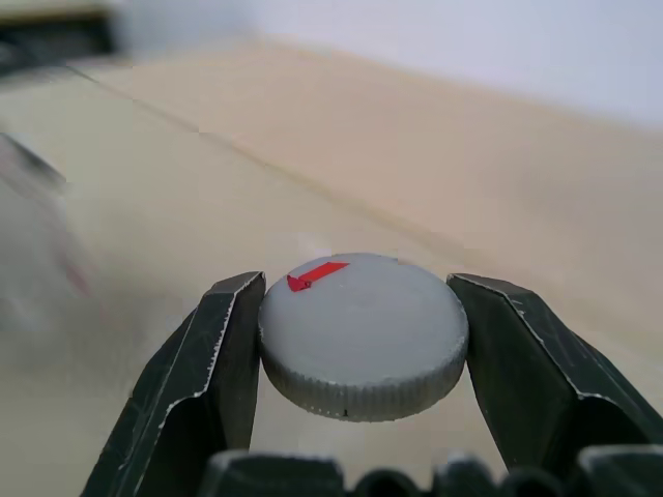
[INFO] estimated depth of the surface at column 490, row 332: 8.0 cm.
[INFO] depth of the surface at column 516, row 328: 7.0 cm.
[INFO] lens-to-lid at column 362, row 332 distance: 8.3 cm.
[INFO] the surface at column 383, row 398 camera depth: 7.2 cm.
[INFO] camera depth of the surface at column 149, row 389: 6.1 cm.
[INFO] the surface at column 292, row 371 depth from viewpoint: 7.5 cm.
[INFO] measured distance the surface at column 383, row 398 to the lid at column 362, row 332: 1.5 cm.
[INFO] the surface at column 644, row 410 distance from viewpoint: 5.7 cm.
